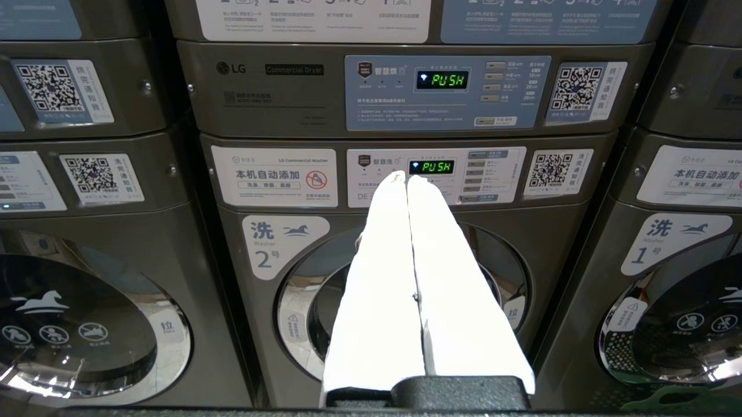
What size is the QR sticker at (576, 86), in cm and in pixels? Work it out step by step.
Actual span ~ 6.2 cm
Edge pixels: (575, 110), (577, 67)
Apparent span = sqrt((577 - 575)**2 + (110 - 67)**2) = 43 px
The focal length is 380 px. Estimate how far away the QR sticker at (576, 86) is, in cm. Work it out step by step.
Distance = focal length * actual span / apparent span = 380 * 6.2 / 43 = 54.8 cm
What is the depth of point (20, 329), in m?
0.782
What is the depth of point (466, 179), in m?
0.614
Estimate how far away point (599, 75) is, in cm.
54.0
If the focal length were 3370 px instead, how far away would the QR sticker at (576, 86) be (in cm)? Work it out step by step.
Distance = focal length * actual span / apparent span = 3370 * 6.2 / 43 = 485.9 cm
